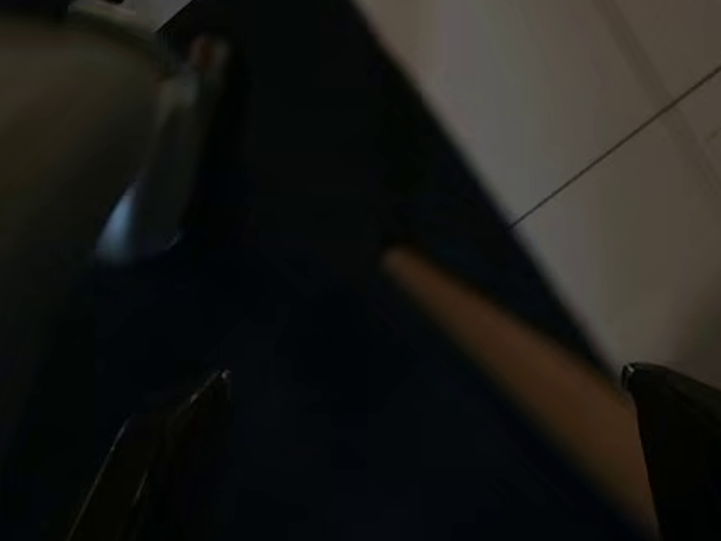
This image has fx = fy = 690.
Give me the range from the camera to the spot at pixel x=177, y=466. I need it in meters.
0.084 meters.
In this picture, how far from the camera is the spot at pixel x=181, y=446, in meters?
0.087 meters.
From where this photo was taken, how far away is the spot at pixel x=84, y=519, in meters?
0.074 meters.
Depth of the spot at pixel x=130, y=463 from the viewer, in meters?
0.081 meters.
